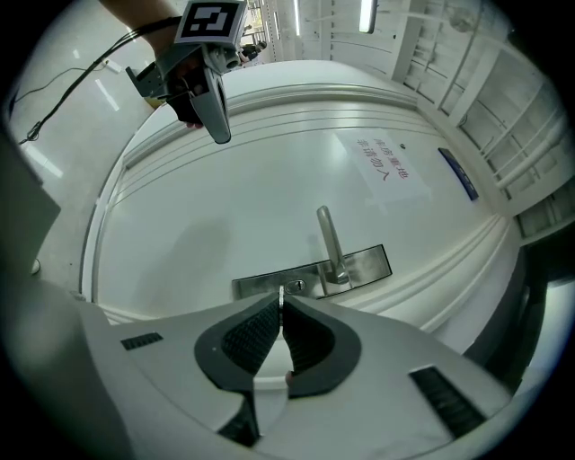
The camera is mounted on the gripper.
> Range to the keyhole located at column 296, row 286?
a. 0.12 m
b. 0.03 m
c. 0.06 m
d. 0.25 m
d
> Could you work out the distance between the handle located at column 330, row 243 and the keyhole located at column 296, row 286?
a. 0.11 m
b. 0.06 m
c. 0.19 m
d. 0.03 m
a
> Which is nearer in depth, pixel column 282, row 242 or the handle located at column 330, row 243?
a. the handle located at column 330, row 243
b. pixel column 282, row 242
a
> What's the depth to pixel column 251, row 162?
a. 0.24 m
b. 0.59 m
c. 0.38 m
c
